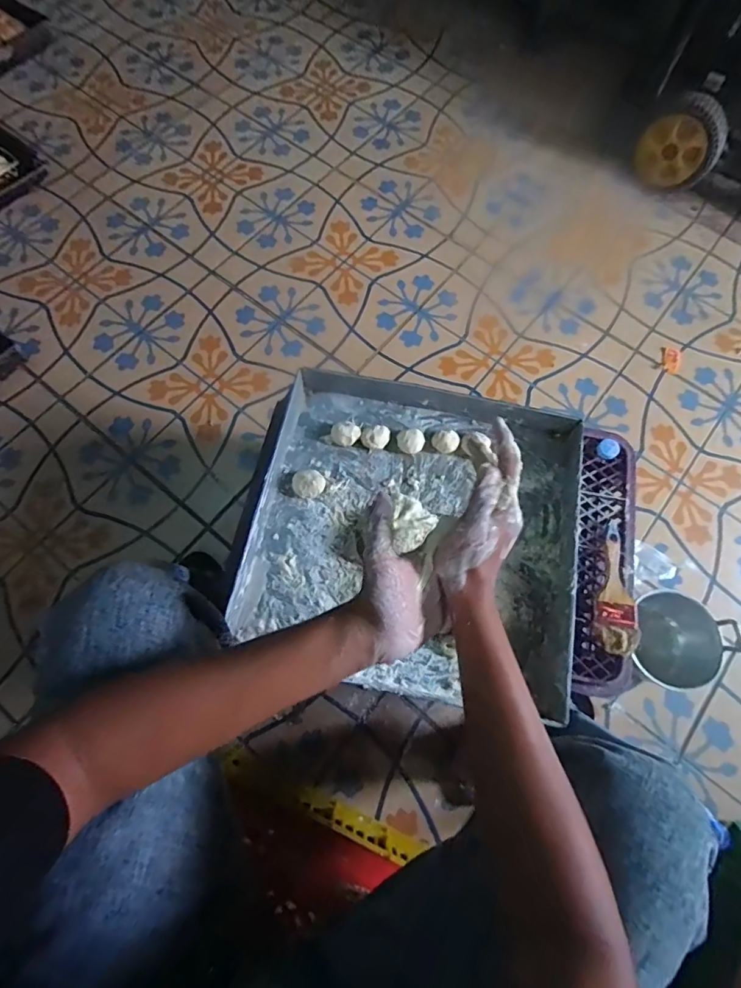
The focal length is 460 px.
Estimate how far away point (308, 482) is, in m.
0.703
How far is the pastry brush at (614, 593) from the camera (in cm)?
67.5
